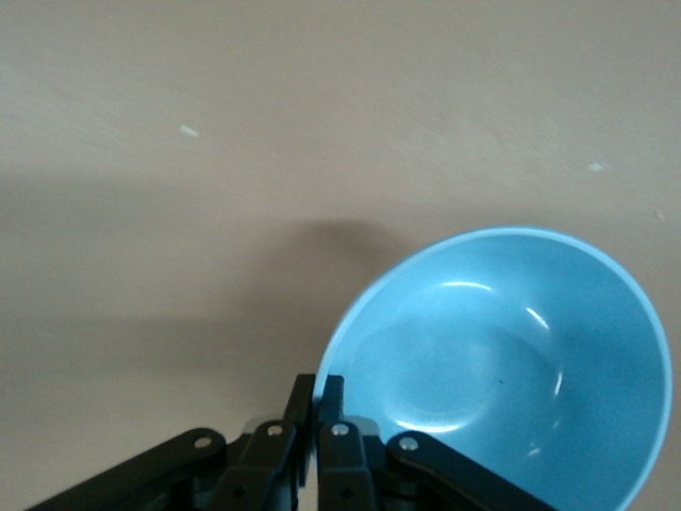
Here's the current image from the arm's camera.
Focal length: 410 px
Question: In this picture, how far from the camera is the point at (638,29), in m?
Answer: 0.232

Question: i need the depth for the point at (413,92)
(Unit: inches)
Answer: 8.6

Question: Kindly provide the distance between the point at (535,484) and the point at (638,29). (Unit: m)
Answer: 0.248

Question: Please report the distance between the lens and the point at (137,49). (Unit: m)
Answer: 0.196

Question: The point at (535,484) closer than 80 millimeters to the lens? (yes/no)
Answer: no

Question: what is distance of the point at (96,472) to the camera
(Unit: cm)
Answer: 23.4

